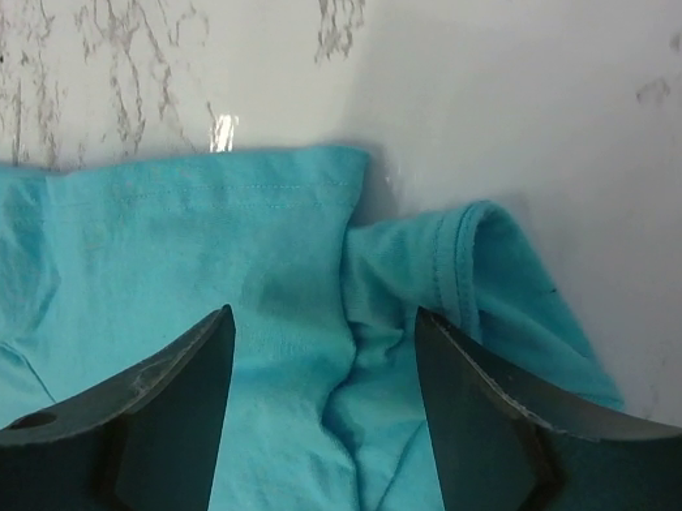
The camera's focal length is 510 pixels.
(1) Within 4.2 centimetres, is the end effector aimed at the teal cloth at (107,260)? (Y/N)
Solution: N.
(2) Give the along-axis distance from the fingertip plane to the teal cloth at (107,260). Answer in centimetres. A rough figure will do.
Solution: 5
